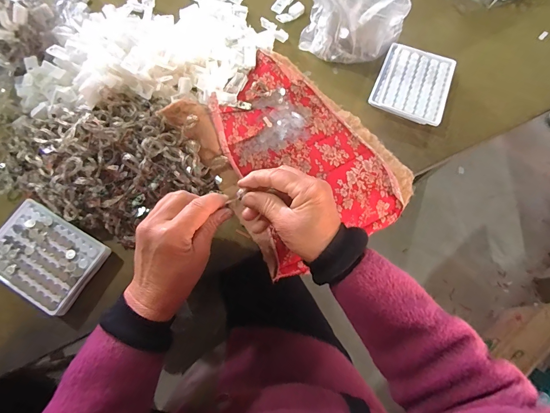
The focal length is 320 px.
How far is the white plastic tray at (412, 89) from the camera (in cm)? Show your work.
Opposite edges: (377, 77), (447, 98)
Actual size ≈ 11.8 cm
Apparent size = √((447 − 377)² + (98 − 77)²) = 73 px
Depth = focal length × actual size / apparent size = 320 × 11.8 / 73 = 51.7 cm
